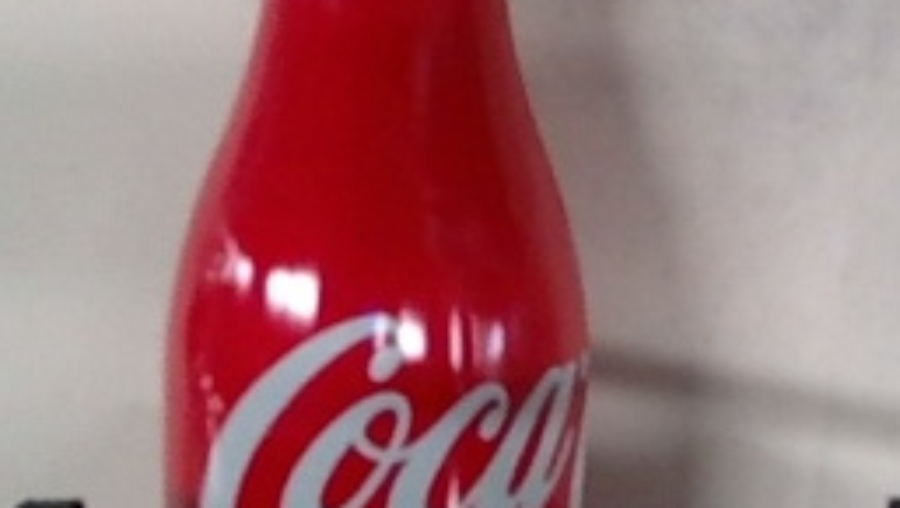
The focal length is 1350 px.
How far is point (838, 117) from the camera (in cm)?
19.4
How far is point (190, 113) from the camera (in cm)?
21.2
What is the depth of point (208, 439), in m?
0.147
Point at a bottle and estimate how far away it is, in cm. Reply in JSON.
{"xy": [376, 324], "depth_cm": 14.2}
